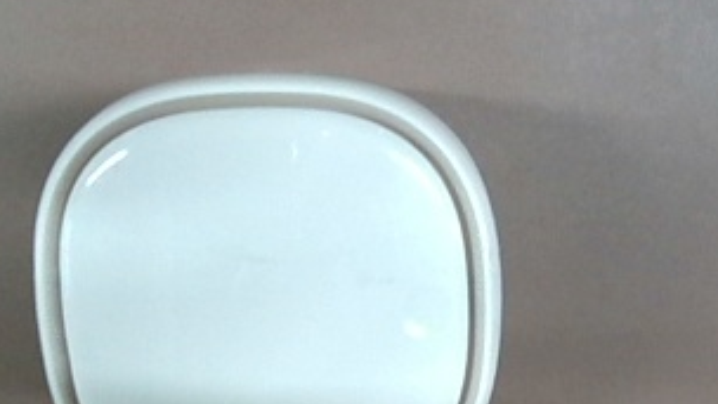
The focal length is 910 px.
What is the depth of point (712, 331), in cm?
41.2
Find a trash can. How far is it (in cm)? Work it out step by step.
Pixel: (270, 296)
Edges: (36, 300), (501, 300)
Span in pixels = 501 − 36 = 465 px
Physical span ≈ 13.2 cm
Depth = focal length × physical span ÷ span in pixels = 910 × 13.2 ÷ 465 = 25.8 cm
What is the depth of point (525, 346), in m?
0.410
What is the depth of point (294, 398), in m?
0.265
